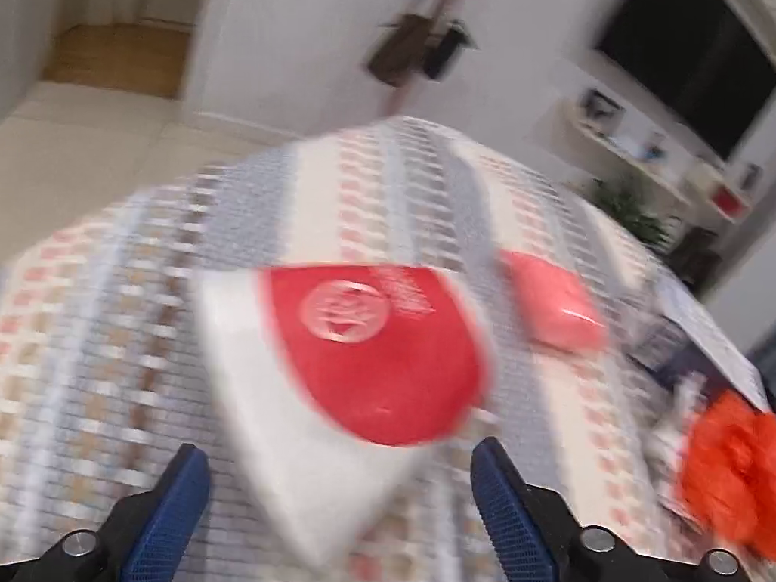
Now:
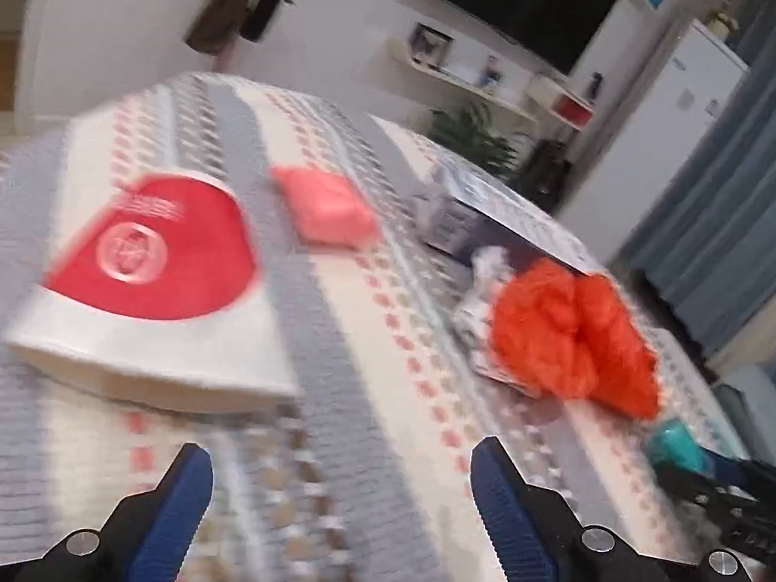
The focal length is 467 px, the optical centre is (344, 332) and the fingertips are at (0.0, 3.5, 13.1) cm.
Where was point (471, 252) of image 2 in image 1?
[674, 376]
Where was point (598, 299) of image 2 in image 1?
[769, 442]
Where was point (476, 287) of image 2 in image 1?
[674, 414]
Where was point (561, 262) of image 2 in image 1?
[744, 397]
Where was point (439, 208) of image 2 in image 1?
[649, 322]
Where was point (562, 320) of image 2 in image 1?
[740, 460]
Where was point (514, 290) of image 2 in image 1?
[707, 424]
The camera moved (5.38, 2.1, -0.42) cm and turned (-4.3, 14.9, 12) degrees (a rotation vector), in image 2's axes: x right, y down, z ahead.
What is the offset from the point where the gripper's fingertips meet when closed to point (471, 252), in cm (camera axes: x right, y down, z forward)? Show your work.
In image 1: (674, 376)
Lens distortion: too large to triangulate
Estimated depth ~ 29.6 cm
Right of the camera ~ 8.4 cm
Down from the camera ~ -5.2 cm
Offset = (right, down, depth) - fingertips = (8.4, -5.2, 29.6) - (0.0, 3.5, 13.1) = (8.4, -8.7, 16.5) cm
Would the fingertips close on that exact spot? no
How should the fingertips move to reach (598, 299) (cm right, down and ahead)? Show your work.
In image 1: (769, 442)
Lens distortion: too large to triangulate
Estimated depth ~ 25.7 cm
Right of the camera ~ 15.7 cm
Down from the camera ~ -2.0 cm
Offset = (right, down, depth) - fingertips = (15.7, -2.0, 25.7) - (0.0, 3.5, 13.1) = (15.7, -5.5, 12.6) cm
Would the fingertips close on that exact spot? no
